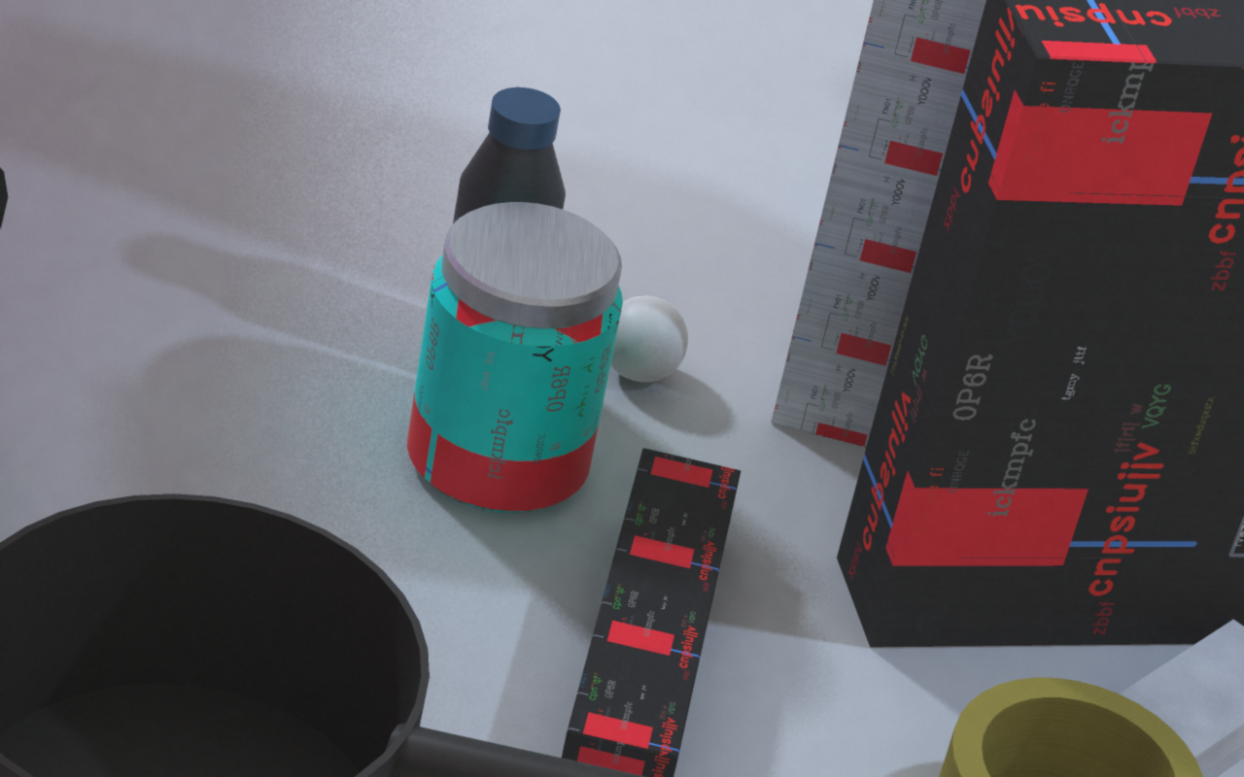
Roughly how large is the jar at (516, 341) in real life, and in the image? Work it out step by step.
Real size ≈ 13.2 cm
Opposite edges: (484, 509), (543, 205)
Apparent size = √((543 - 484)² + (509 - 205)²) = 310 px
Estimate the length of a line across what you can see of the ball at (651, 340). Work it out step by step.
Real size ≈ 3.8 cm
Opposite edges: (643, 381), (660, 299)
Apparent size = √((660 - 643)² + (381 - 299)²) = 84 px
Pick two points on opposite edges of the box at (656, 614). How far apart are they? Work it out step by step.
Real size ≈ 4.3 cm
Opposite edges: (602, 602), (706, 625)
Apparent size = √((706 - 602)² + (625 - 602)²) = 107 px
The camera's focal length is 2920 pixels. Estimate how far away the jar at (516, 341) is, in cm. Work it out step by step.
Distance from the camera = focal length × real size / apparent size = 2920 × 13.2 / 310 = 124.3 cm
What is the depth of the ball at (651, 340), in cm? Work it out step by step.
Distance from the camera = focal length × real size / apparent size = 2920 × 3.8 / 84 = 132.1 cm
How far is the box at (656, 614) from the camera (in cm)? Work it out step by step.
Distance from the camera = focal length × real size / apparent size = 2920 × 4.3 / 107 = 117.3 cm
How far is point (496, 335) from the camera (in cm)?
119.9
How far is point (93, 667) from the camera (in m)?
1.119
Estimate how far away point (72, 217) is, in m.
1.383
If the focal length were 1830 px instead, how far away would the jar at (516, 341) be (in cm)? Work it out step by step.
Distance from the camera = focal length × real size / apparent size = 1830 × 13.2 / 310 = 77.9 cm
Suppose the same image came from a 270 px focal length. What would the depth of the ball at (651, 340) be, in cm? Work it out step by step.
Distance from the camera = focal length × real size / apparent size = 270 × 3.8 / 84 = 12.2 cm
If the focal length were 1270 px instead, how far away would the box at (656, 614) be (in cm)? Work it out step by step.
Distance from the camera = focal length × real size / apparent size = 1270 × 4.3 / 107 = 51.0 cm
